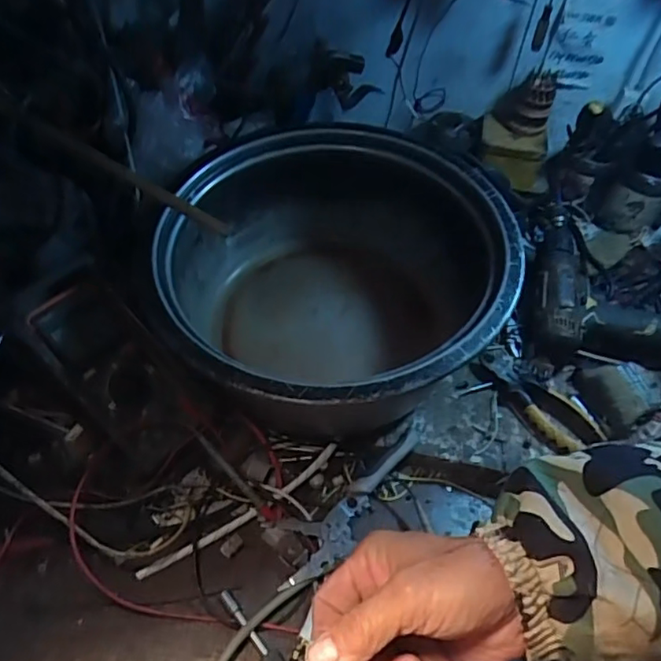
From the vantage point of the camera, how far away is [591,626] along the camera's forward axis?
0.29 meters

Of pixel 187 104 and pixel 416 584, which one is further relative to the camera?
pixel 187 104

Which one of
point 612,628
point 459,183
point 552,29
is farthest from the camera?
point 552,29

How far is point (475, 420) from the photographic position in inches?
25.46

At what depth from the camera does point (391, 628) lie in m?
0.30

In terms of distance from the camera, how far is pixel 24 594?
1.658ft

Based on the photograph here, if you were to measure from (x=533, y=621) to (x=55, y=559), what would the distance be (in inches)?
16.38

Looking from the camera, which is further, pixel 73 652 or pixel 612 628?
pixel 73 652

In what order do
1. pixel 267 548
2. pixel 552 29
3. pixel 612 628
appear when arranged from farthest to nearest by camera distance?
pixel 552 29 → pixel 267 548 → pixel 612 628

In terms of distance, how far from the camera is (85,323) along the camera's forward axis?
0.57m

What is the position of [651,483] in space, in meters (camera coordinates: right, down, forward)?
(0.172, 0.082, 0.315)

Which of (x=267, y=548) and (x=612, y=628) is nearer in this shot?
(x=612, y=628)

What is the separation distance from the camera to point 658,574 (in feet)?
0.96

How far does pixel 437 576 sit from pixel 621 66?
2.577ft

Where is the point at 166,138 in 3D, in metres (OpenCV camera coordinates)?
(-0.188, -0.219, 0.671)

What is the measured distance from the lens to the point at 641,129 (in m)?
0.81

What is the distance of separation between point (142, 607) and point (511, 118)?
799 millimetres

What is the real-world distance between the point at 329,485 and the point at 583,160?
604 millimetres

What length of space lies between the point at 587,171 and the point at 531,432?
44.2 centimetres

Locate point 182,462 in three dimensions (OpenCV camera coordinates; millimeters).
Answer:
(-147, 131, 583)

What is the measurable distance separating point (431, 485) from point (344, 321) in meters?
0.21

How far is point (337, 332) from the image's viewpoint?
2.245ft

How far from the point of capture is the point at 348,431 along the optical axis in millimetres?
602
